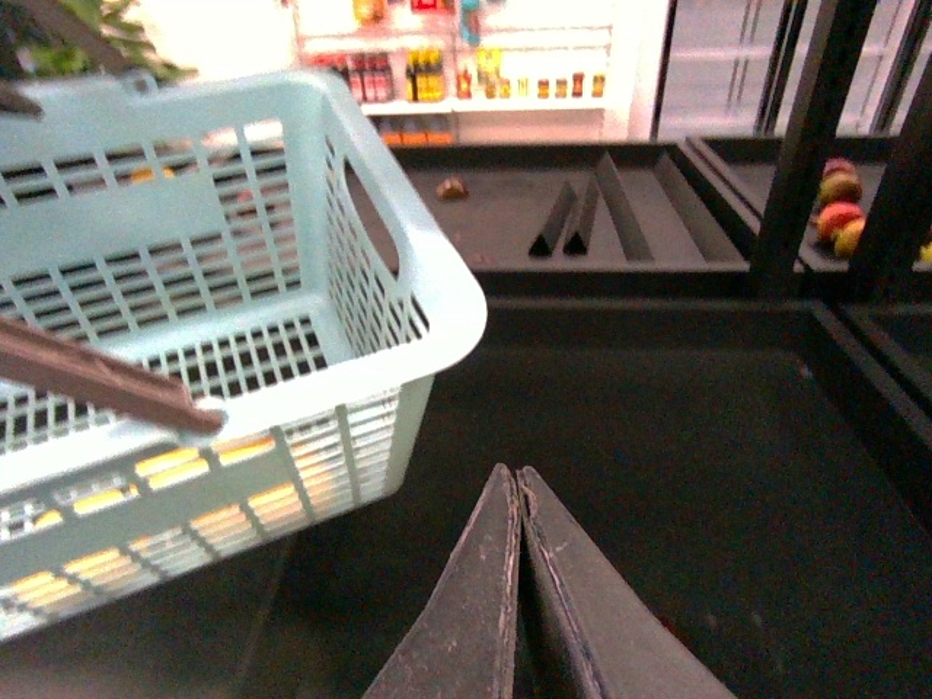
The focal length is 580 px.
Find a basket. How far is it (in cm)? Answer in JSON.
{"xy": [182, 233], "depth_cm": 43.4}
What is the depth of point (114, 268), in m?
0.43
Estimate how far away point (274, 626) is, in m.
0.48
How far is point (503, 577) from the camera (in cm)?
7.2
